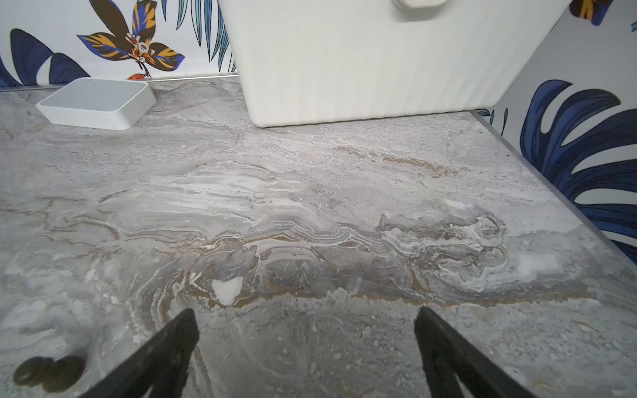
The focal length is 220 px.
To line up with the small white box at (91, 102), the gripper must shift left.
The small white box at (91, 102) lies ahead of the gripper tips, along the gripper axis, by 21.5 centimeters.
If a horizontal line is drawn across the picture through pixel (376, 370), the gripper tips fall above it.
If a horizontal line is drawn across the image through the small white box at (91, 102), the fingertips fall below it.
